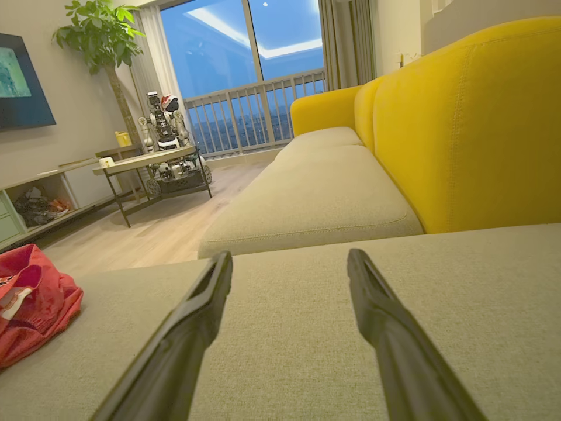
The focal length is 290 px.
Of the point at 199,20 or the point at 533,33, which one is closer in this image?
the point at 533,33

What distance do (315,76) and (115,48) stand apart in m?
2.080

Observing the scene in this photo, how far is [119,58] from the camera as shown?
283.0cm

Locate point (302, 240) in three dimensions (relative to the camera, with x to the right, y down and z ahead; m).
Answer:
(0.049, 0.066, 0.643)

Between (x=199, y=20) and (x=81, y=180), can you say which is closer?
(x=81, y=180)

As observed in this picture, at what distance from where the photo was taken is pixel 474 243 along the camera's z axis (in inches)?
15.73

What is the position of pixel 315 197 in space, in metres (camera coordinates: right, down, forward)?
(0.094, -0.035, 0.774)

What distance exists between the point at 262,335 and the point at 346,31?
338.6 cm

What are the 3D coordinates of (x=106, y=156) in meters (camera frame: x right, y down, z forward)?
(-1.638, -0.508, 2.735)

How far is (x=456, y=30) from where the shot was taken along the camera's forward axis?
1.067m

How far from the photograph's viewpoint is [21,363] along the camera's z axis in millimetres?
343

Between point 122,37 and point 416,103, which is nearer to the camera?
point 416,103

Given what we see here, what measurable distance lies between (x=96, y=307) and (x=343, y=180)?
69.0cm

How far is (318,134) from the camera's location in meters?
2.231

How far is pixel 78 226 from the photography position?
2443mm

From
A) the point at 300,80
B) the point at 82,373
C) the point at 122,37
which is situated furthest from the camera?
the point at 300,80

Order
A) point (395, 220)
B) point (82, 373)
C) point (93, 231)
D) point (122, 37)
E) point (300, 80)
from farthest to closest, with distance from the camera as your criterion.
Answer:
1. point (300, 80)
2. point (122, 37)
3. point (93, 231)
4. point (395, 220)
5. point (82, 373)

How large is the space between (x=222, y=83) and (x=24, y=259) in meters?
3.634

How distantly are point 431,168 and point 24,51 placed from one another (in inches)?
121.19

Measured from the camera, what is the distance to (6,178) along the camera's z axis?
208.7 cm

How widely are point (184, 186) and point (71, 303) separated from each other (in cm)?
248.1

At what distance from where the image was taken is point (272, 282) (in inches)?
15.81

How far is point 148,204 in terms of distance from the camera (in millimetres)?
2403
